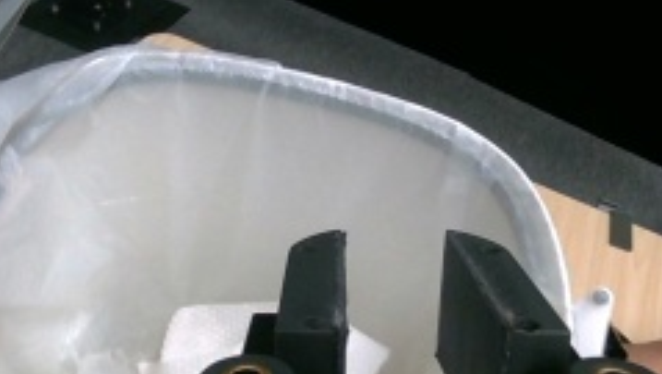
viewer distance to the spot at (x=267, y=234) (inches)	11.3
the spot at (x=619, y=372) or the spot at (x=317, y=139) in front	spot at (x=619, y=372)
dist the spot at (x=317, y=139) to the spot at (x=267, y=234) (inches)	2.2
extra depth of the spot at (x=342, y=59) over the spot at (x=51, y=336) (inches)	58.5
depth to the spot at (x=286, y=78) (inches)	9.9
depth to the spot at (x=6, y=297) (inches)	7.9
3D distance between the spot at (x=6, y=297) and the spot at (x=619, y=372) (inches)	7.7
